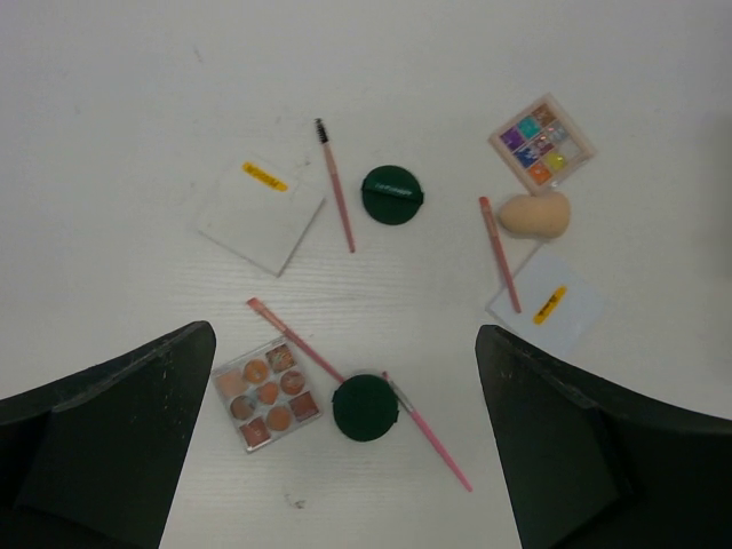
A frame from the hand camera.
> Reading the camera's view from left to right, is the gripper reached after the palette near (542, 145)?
no
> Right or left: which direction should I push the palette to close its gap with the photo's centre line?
left
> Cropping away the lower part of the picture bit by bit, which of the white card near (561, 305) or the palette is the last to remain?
the palette
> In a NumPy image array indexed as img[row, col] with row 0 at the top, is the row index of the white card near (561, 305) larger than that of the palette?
yes
